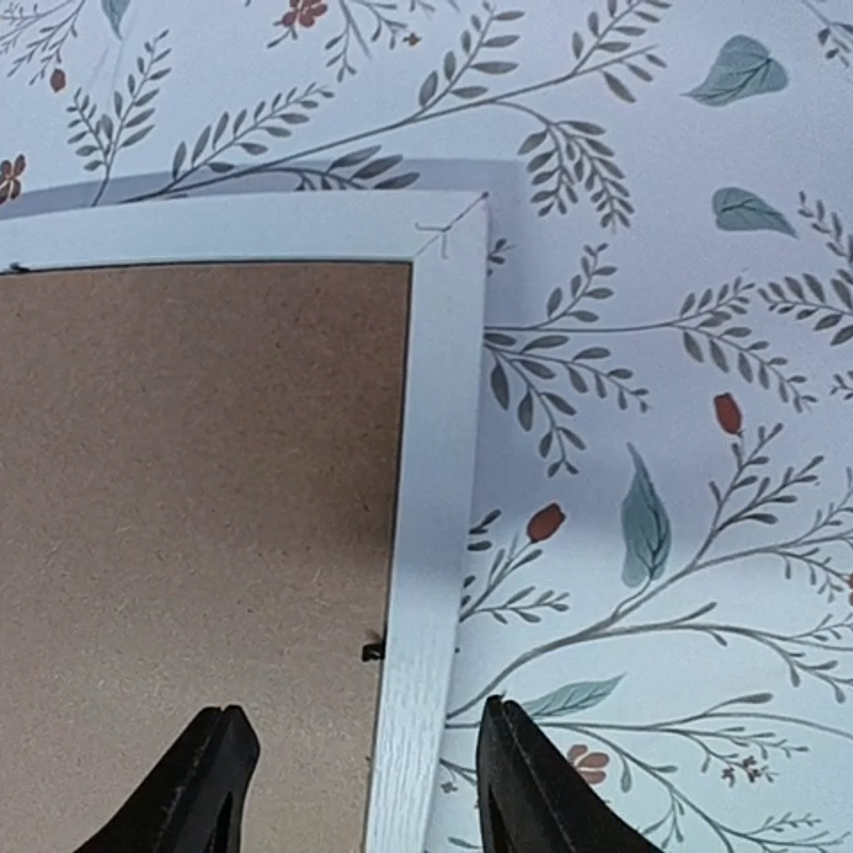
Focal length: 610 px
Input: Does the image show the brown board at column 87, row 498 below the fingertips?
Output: No
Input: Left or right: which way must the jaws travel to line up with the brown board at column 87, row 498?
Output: Left
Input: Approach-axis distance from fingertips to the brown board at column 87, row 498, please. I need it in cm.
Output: 6.5 centimeters
